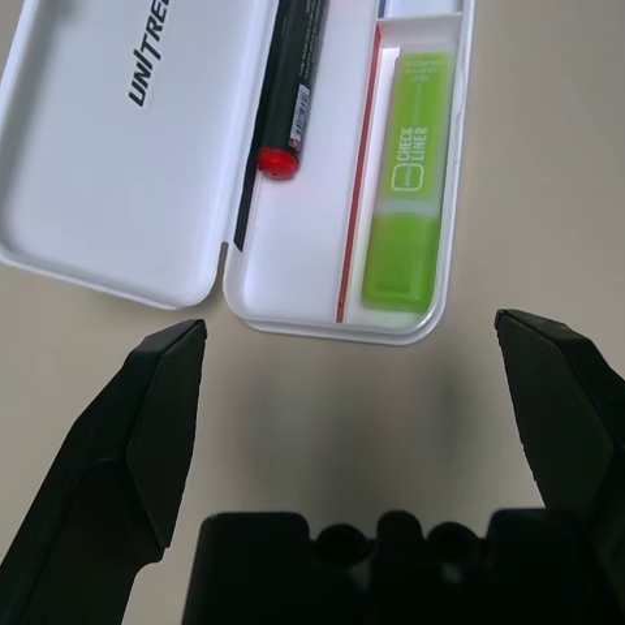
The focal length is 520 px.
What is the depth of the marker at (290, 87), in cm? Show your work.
True size ≈ 1.6 cm
Endpoints: (273, 84), (312, 91)
Size in the image = √((312 - 273)² + (91 - 84)²) = 40 px
Distance = focal length × true size / size in the image = 520 × 1.6 / 40 = 20.8 cm
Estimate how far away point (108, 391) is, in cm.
9.0
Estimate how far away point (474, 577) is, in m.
0.059
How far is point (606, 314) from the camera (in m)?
0.179
